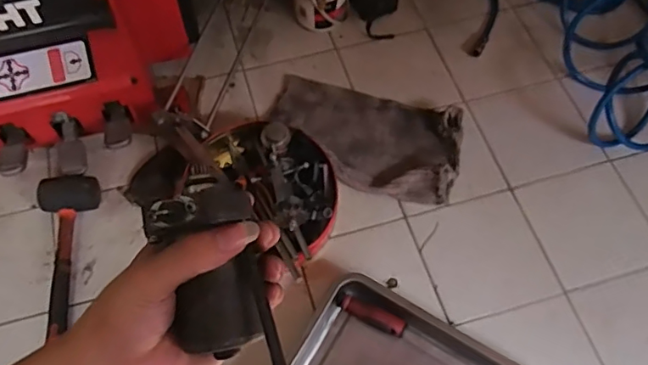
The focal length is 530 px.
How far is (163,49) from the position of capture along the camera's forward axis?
987mm

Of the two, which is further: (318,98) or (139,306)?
(318,98)

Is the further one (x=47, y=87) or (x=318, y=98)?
(x=318, y=98)

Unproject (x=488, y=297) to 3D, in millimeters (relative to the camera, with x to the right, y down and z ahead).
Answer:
(265, 186, 872)

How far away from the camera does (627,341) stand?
85.5 cm

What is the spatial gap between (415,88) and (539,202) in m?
0.32

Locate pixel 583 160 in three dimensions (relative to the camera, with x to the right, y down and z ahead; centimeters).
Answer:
(47.6, -3.9, 100.8)

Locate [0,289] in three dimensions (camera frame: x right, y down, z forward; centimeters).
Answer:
(-54.2, 18.0, 86.2)

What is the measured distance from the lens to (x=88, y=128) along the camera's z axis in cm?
96.1

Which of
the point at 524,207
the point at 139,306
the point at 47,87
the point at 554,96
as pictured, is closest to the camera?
the point at 139,306

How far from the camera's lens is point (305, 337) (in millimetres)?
798

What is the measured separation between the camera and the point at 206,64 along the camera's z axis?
3.631 feet

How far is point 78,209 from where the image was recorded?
89.3cm

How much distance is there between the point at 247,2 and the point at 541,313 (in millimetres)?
785

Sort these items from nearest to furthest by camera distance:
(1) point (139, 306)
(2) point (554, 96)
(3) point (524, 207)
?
(1) point (139, 306), (3) point (524, 207), (2) point (554, 96)

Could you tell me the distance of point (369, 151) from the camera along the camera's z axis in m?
0.99

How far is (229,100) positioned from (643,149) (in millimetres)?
773

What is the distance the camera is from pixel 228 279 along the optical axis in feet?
0.94

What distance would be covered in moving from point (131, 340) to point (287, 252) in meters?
0.54

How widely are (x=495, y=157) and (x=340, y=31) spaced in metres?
0.42

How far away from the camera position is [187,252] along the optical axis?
0.904ft

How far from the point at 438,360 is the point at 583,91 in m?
0.63

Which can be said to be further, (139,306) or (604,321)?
(604,321)
